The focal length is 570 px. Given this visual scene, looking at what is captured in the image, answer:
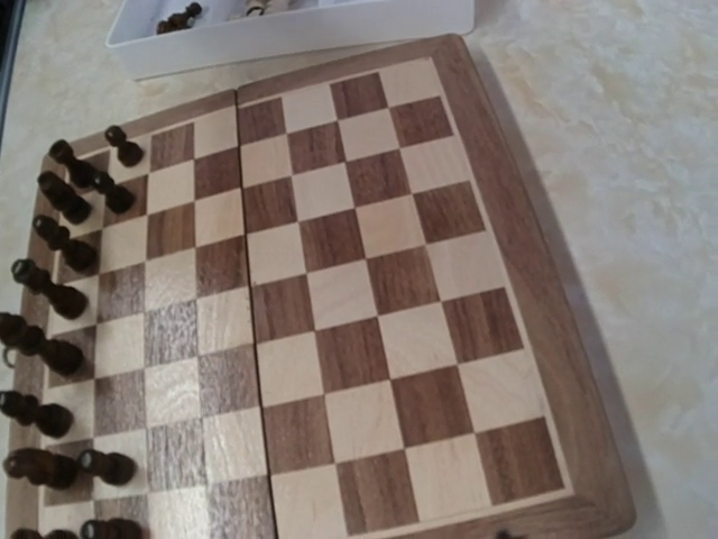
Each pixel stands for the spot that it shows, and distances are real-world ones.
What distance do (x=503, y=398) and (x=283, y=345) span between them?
0.101 meters

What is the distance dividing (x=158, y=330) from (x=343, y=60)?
19.5cm

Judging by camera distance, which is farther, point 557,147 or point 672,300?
point 557,147

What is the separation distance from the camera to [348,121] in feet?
1.040

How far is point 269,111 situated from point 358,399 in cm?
18.1

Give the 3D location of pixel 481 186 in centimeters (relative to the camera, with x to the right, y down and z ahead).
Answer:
(6.4, -4.2, 28.2)

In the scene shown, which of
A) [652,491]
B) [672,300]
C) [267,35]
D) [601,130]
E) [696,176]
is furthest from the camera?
[267,35]

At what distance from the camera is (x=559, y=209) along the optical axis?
296 mm

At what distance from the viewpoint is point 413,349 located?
250 millimetres

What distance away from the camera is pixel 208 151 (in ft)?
1.075

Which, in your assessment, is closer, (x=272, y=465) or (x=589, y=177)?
(x=272, y=465)

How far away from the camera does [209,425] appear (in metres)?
0.251

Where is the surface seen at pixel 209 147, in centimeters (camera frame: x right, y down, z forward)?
(-8.5, -7.2, 32.8)

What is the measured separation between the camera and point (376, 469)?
0.229 m

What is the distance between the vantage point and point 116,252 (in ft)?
1.008

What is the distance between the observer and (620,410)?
0.244 meters

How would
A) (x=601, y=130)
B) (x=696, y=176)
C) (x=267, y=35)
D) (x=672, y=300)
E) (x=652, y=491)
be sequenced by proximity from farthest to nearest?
(x=267, y=35) > (x=601, y=130) > (x=696, y=176) > (x=672, y=300) > (x=652, y=491)

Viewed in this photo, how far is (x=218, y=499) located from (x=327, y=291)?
0.107m

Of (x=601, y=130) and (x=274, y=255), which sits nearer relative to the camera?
(x=274, y=255)

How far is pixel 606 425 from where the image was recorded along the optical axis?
0.722 ft

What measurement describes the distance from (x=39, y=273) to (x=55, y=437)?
0.269 ft

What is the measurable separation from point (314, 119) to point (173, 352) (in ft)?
0.496

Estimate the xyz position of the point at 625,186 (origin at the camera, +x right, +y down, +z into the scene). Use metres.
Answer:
(0.149, -0.045, 0.294)
